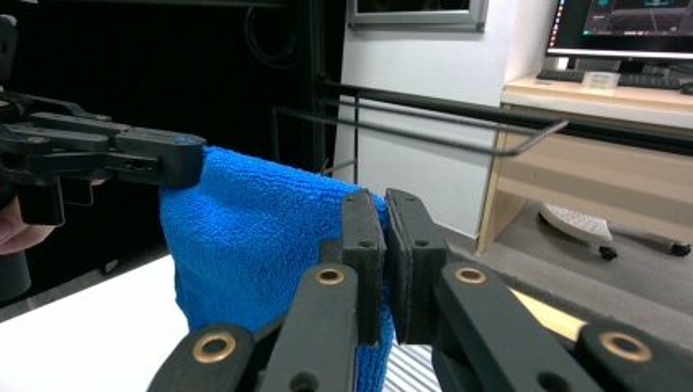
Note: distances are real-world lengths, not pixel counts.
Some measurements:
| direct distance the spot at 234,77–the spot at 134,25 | 0.39 m |
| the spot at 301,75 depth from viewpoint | 1.46 m |
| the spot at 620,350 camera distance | 0.05 m |
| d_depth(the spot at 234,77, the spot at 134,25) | 0.31 m |
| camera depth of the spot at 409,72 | 1.49 m |
